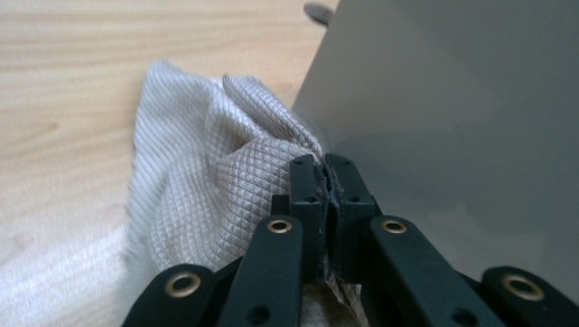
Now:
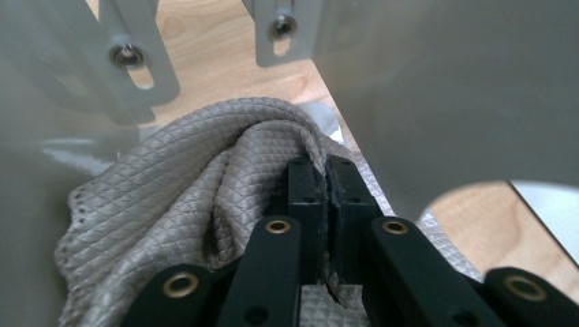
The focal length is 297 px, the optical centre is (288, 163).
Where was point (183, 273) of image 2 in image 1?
on the gripper
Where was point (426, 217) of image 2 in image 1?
hidden
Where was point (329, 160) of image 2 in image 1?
on the gripper
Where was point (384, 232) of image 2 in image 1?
on the gripper
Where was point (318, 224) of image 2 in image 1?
on the gripper
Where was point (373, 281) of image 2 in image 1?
on the gripper
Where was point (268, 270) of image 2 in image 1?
on the gripper
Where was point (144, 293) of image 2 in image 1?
on the gripper
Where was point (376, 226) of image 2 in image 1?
on the gripper
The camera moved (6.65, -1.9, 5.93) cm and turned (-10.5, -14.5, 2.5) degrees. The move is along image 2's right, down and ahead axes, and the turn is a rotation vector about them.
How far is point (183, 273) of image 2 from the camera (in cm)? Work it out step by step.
Same point in image 1: it moves with the camera, so can't triangulate
Estimated depth ≈ 6.0 cm
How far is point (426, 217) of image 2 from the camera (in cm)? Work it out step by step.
Same point in image 1: hidden, so can't triangulate
Estimated depth ≈ 10.8 cm
